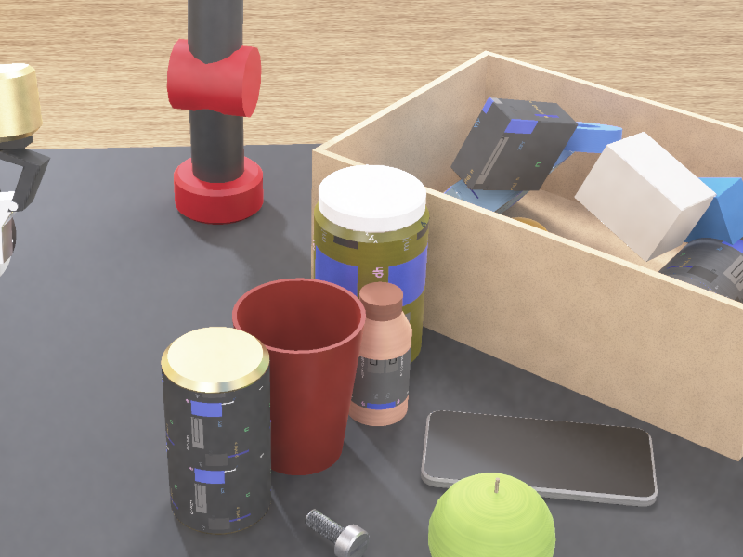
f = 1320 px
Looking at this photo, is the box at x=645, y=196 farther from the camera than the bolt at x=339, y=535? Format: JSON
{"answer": true}
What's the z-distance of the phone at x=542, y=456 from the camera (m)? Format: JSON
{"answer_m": 0.912}
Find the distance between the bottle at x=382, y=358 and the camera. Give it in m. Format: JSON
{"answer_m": 0.915}
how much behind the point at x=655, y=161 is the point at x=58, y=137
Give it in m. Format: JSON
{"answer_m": 1.654}
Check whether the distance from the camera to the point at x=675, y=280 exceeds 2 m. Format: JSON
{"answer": false}
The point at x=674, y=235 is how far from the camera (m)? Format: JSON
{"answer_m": 0.998}
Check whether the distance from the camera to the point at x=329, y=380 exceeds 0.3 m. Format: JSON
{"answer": true}
